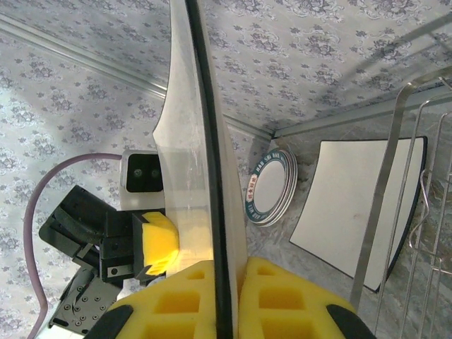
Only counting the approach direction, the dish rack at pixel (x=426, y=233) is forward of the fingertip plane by 20.6 centimetres.
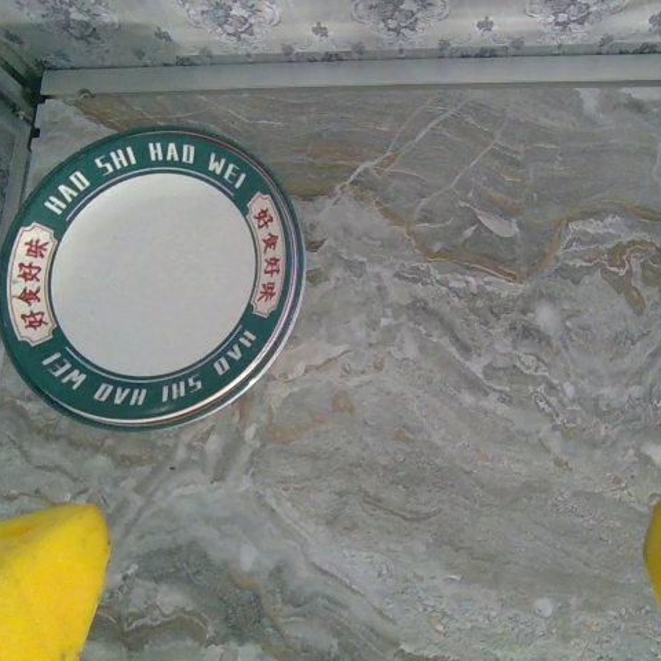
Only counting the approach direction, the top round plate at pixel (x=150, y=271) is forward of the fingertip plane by 25.2 centimetres.
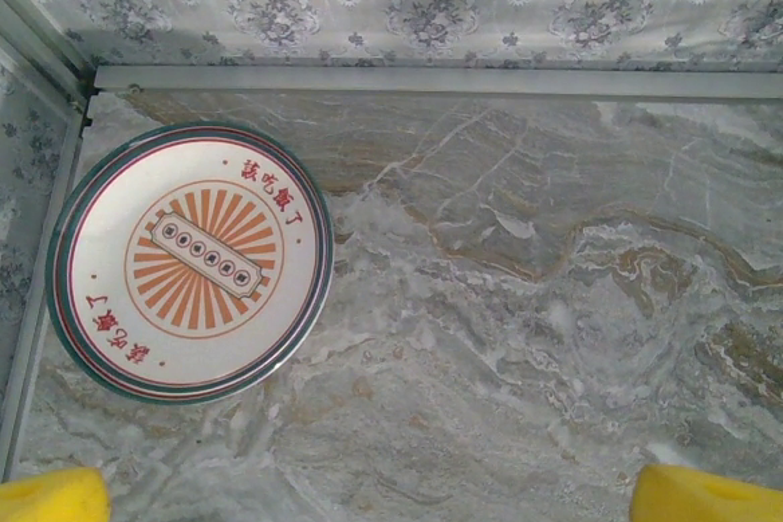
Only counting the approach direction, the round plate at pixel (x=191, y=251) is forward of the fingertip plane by 26.9 centimetres.
